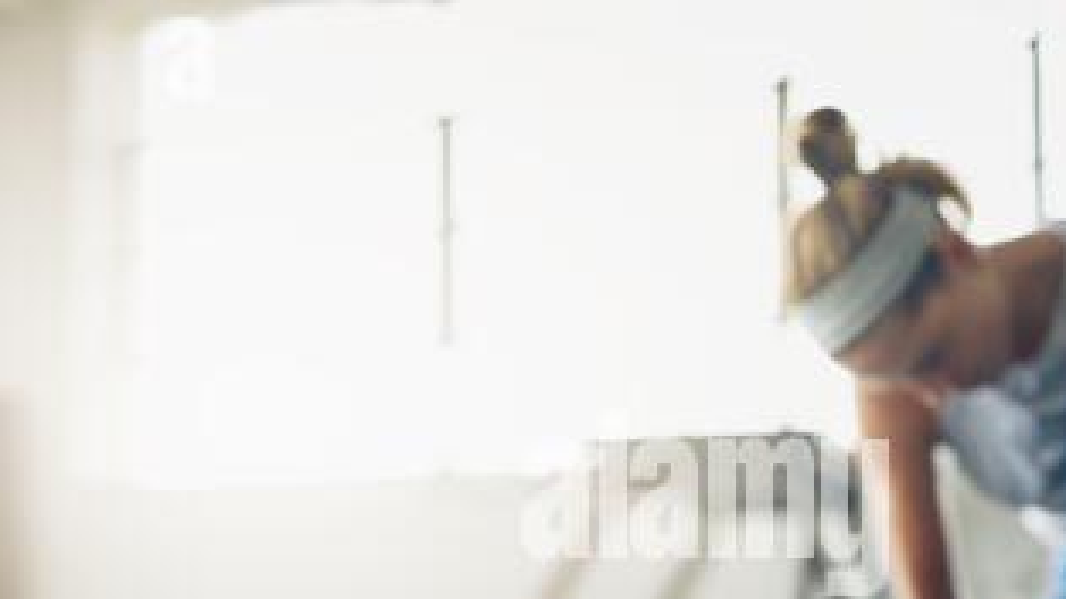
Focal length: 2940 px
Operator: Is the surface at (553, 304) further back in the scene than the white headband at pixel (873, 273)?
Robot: yes
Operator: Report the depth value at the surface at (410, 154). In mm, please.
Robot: about 3658 millimeters
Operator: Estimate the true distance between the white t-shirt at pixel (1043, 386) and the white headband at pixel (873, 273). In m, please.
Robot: about 0.289 meters
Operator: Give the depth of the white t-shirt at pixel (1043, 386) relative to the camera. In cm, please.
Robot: about 281.8 centimeters
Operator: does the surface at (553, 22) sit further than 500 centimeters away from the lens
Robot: no
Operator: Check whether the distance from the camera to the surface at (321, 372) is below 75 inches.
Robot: no
